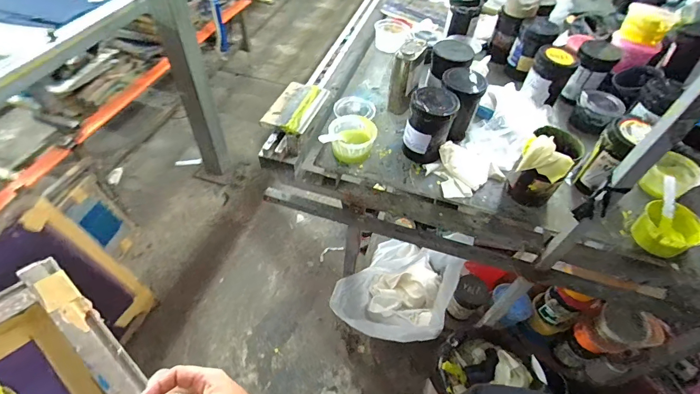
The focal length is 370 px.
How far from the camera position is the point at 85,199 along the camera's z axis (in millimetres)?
1476

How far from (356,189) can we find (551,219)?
0.46m

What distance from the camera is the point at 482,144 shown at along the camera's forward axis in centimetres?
98.6

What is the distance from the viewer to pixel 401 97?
3.420 ft

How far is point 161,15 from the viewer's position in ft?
4.45

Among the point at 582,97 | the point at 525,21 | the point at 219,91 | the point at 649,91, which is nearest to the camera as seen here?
the point at 649,91

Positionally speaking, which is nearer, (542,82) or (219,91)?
(542,82)

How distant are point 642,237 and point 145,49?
265.4 centimetres

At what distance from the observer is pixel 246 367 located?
1416 mm

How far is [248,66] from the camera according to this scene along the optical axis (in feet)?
8.94

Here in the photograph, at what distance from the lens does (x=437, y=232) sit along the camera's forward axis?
3.049 feet

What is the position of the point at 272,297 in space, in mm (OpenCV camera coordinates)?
(-336, 436, 1591)

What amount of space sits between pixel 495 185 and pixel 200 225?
1.48m

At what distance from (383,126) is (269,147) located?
342 millimetres

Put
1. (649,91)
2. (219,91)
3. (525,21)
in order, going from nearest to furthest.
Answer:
(649,91)
(525,21)
(219,91)

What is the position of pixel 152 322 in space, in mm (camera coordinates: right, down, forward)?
(-800, 506, 1489)

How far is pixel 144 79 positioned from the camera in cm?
153.9

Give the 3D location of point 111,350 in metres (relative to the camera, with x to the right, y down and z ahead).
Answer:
(-0.294, 0.189, 0.454)

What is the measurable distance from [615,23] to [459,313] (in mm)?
1507

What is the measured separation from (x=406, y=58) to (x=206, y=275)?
4.164ft

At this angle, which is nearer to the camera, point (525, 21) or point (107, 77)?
point (525, 21)

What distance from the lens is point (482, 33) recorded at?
1.43m

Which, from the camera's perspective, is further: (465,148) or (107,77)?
(107,77)
